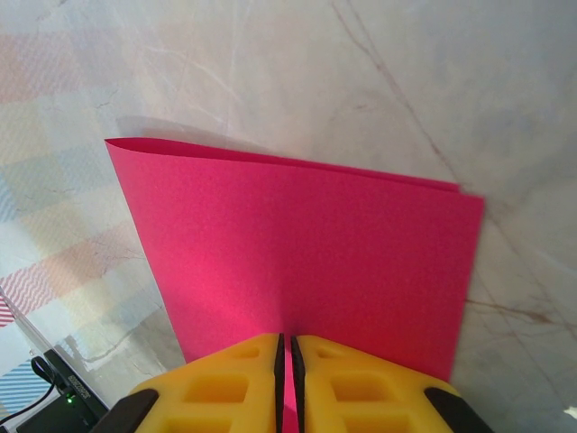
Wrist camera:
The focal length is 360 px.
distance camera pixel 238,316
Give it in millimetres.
Around 102 millimetres
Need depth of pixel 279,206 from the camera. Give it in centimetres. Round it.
Around 7 centimetres
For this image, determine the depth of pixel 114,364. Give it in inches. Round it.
Around 10 inches
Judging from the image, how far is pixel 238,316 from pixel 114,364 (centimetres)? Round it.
Around 20 centimetres
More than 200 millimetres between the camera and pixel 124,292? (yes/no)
No
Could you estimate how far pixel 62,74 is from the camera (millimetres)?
Around 112 millimetres
